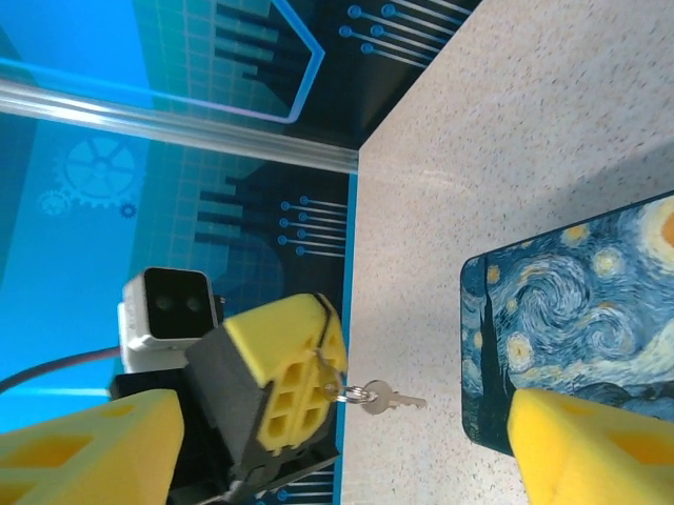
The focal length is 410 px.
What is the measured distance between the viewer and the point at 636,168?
10.51 inches

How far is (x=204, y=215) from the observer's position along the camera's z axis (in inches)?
31.85

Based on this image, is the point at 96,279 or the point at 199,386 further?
the point at 96,279

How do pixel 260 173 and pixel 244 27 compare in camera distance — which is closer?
pixel 244 27

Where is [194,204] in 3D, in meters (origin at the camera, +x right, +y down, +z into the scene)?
(-0.282, -0.102, 0.806)

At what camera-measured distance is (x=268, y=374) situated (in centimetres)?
15.5

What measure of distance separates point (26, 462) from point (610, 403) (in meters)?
0.215

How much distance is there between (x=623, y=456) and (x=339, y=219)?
2.752 feet

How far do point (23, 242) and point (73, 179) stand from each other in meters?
0.138

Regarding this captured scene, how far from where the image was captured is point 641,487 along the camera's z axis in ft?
0.180

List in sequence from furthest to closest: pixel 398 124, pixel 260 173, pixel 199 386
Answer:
pixel 260 173, pixel 398 124, pixel 199 386

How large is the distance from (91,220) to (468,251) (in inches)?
26.25

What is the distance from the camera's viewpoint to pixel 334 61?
62.3 cm

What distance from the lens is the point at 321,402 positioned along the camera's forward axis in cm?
18.1

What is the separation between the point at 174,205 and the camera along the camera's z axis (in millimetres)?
795

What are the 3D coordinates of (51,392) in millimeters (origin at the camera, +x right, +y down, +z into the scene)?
(-478, 227, 678)

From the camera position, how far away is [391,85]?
66.8 centimetres
